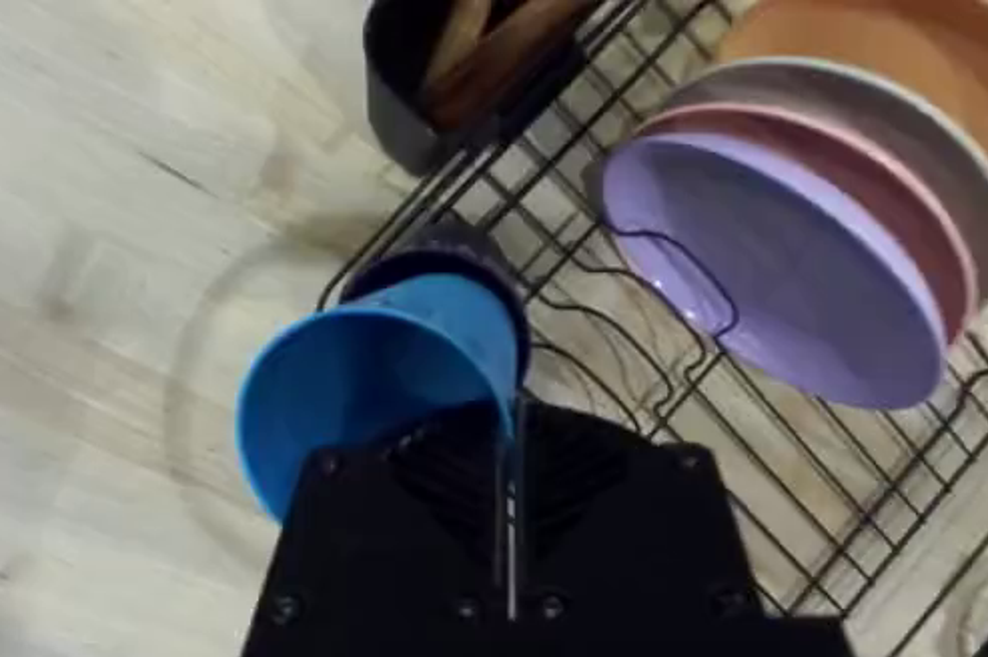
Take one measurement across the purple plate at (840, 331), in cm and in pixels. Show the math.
Real span ≈ 17.7 cm
Edge pixels: (653, 136), (918, 401)
Span in pixels = √((918 - 653)² + (401 - 136)²) = 375 px
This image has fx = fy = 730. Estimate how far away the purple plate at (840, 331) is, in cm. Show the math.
Depth = focal length × real span / span in pixels = 730 × 17.7 / 375 = 34.5 cm
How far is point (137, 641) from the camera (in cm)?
38.1
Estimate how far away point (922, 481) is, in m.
0.54
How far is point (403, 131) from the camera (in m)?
0.31
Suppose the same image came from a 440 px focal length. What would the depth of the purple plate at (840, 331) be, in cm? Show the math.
Depth = focal length × real span / span in pixels = 440 × 17.7 / 375 = 20.8 cm
